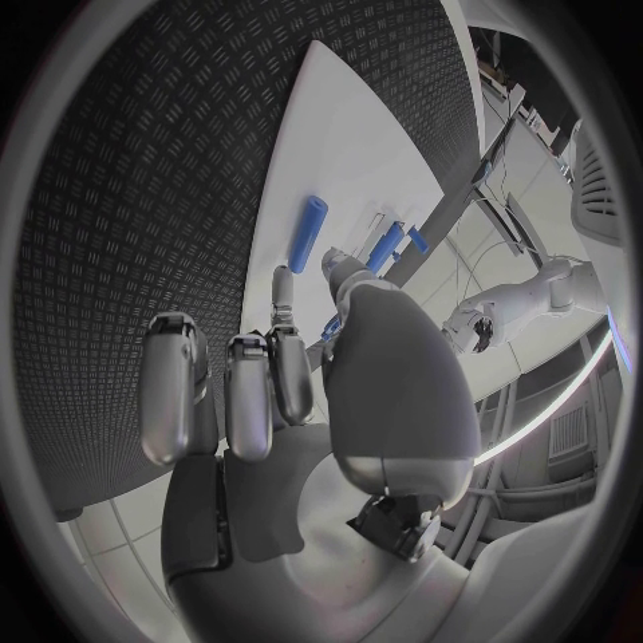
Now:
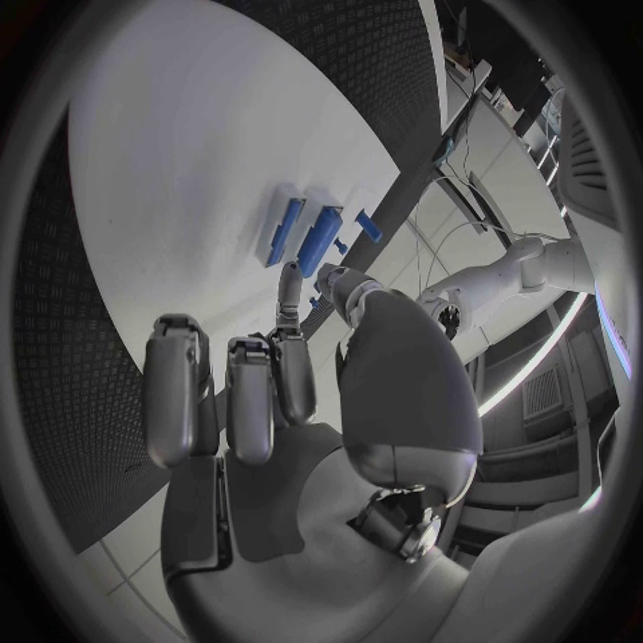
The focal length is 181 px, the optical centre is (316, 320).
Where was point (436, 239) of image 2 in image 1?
[473, 257]
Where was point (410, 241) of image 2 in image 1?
[451, 258]
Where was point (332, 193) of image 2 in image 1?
[396, 210]
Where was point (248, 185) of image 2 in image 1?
[355, 199]
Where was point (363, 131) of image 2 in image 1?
[422, 167]
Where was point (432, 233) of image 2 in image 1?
[470, 253]
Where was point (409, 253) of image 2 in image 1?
[447, 271]
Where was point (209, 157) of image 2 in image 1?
[343, 178]
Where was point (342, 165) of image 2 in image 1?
[405, 191]
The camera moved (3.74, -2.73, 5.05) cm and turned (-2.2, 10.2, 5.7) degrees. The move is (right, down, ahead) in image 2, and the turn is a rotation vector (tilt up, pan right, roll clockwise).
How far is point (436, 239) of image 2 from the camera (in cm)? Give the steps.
Same point in image 1: (473, 257)
Lens distortion: too large to triangulate
Estimated depth ≈ 117.8 cm
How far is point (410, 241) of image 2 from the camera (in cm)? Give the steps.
Same point in image 1: (451, 258)
Lens distortion: too large to triangulate
Estimated depth ≈ 129.6 cm
